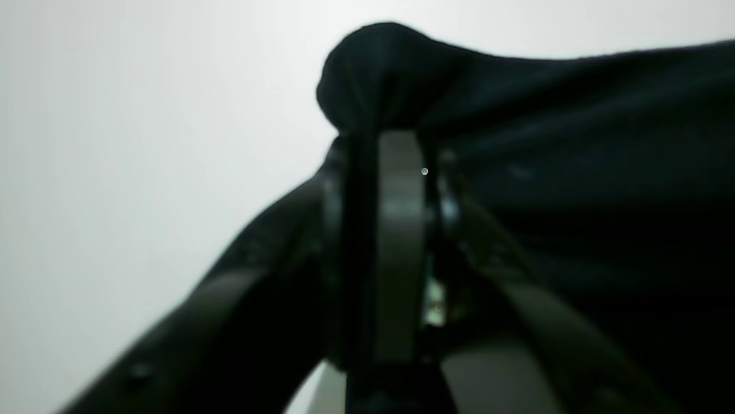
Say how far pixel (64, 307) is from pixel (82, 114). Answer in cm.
8.8 cm

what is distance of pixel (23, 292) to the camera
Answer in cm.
23.3 cm

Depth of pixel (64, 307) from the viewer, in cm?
22.4 cm

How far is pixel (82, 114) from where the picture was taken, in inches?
9.7 in

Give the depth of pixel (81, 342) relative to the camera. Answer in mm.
217 mm

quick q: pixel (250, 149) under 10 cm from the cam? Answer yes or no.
no

